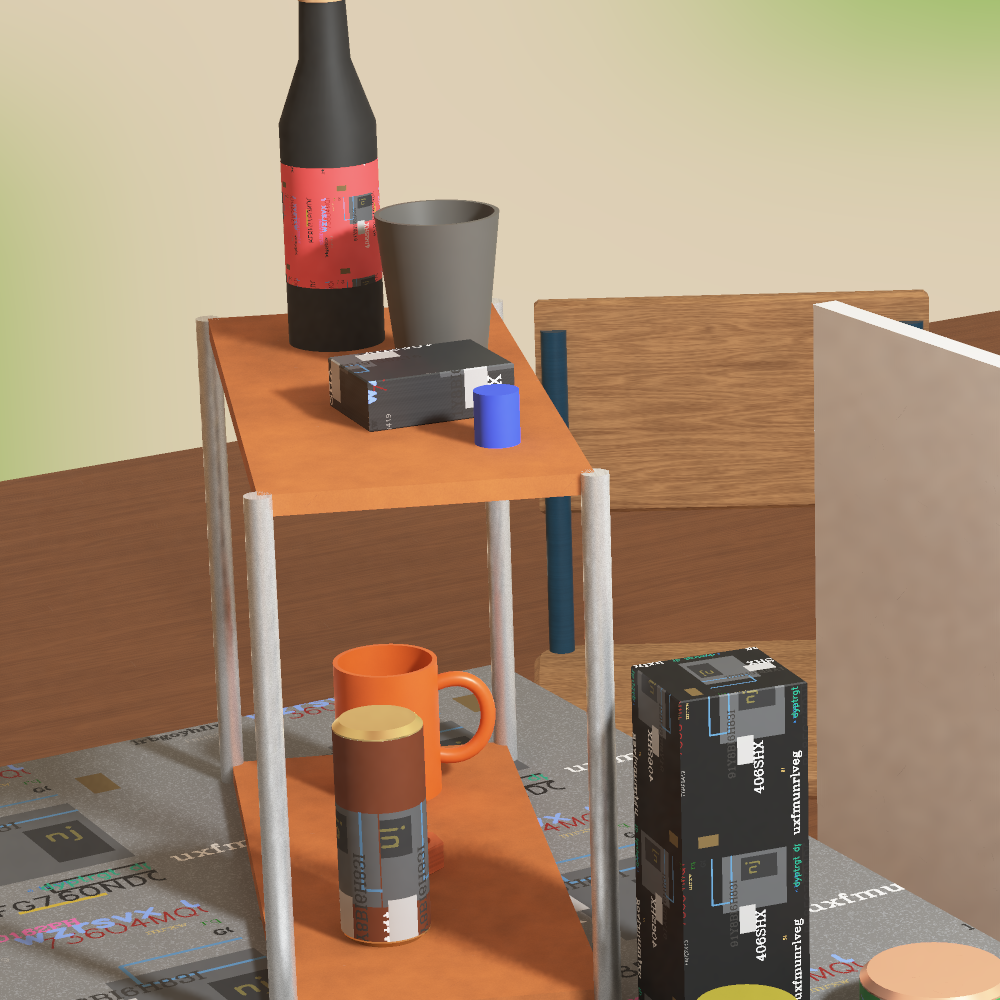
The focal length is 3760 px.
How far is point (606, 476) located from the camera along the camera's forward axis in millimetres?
2038

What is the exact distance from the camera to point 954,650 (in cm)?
270.3

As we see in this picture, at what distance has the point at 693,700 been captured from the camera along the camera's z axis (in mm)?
2013

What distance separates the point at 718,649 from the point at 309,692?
140.6cm

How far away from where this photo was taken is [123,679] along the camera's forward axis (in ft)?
17.988

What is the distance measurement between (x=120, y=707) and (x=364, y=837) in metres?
3.228

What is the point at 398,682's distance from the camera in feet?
7.834

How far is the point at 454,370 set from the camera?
2.147 m

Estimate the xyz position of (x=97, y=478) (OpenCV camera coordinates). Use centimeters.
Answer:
(-69.8, -3.7, 651.9)

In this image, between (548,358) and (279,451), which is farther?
(548,358)

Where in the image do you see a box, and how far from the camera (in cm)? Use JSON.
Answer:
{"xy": [414, 383], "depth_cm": 213.8}

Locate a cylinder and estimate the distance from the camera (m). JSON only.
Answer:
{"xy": [496, 416], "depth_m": 2.089}

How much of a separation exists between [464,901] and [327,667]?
3.257 m

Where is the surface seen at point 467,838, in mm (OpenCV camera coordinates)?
(-20, 212, 2355)

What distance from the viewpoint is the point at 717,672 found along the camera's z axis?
2055 millimetres

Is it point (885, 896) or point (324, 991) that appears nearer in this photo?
point (324, 991)

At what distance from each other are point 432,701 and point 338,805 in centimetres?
23.9

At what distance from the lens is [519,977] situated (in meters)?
2.146
